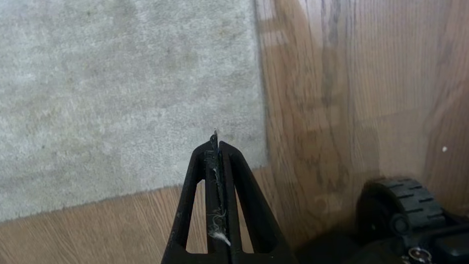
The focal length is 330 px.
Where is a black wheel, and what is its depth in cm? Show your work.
Position in the image: (396, 203)
Endpoints: (356, 212), (437, 202)
Size in the image = √((437 − 356)² + (212 − 202)²) = 82 px
Real size ≈ 12.3 cm
Depth = focal length × real size / size in the image = 330 × 12.3 / 82 = 49.5 cm
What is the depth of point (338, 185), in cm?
57.1
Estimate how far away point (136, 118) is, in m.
0.487
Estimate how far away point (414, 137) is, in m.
0.543
